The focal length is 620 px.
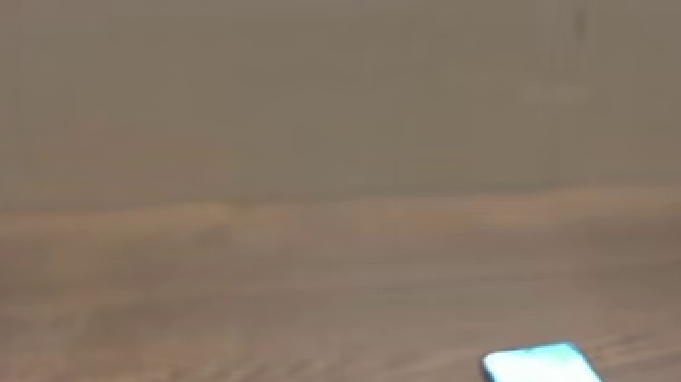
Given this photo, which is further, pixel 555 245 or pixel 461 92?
pixel 461 92

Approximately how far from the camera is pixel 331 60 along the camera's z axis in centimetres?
62.5

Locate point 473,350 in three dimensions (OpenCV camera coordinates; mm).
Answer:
(103, 124, 474)

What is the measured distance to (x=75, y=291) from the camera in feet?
1.783

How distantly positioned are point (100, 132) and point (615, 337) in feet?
1.696

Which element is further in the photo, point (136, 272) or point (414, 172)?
point (414, 172)

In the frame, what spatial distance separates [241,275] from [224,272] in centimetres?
1.8

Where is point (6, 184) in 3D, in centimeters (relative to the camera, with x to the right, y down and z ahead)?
(-34.9, -0.7, 65.4)

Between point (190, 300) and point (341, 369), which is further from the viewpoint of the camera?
point (190, 300)

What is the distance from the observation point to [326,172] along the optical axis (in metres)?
0.682

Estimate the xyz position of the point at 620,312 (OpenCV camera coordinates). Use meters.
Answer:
(0.234, 0.102, 0.510)

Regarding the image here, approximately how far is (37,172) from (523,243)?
19.70 inches

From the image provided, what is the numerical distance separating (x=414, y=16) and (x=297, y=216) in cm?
23.2

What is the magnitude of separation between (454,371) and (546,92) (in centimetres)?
34.5

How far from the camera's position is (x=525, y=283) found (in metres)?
0.546

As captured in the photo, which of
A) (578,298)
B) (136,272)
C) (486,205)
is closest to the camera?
(578,298)

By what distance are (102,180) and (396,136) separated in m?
0.316

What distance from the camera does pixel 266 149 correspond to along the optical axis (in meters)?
0.663

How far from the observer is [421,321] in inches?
19.85

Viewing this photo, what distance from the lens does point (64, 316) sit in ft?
1.691

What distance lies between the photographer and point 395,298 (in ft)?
1.737

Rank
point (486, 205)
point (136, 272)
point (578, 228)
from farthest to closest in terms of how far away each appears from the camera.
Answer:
1. point (486, 205)
2. point (578, 228)
3. point (136, 272)

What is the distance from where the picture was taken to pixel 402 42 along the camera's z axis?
0.624m
